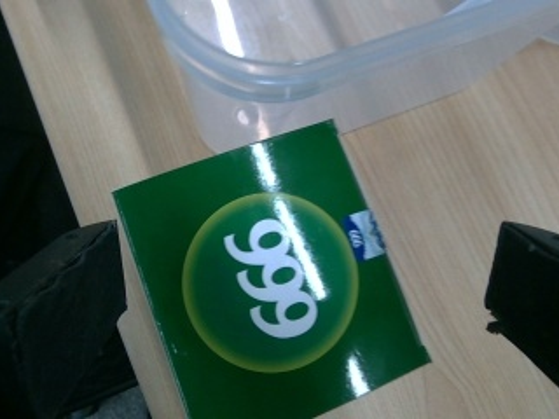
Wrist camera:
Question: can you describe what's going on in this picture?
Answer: a shiny green box with a round emblem sits on a light wooden surface, next to a clear plastic container. dark gripper fingers show at the left and right edges, and the area off the table on the left is dark.

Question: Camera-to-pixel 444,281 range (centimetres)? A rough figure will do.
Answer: Approx. 21 centimetres.

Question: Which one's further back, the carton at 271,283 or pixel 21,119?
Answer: Pixel 21,119.

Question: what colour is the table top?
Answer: it's a light wood colour.

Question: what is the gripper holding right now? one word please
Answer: nothing

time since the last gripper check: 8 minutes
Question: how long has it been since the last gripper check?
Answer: it's been 8 minutes since the last gripper check.

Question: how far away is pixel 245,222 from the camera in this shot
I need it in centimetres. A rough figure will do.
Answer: Approx. 12 centimetres.

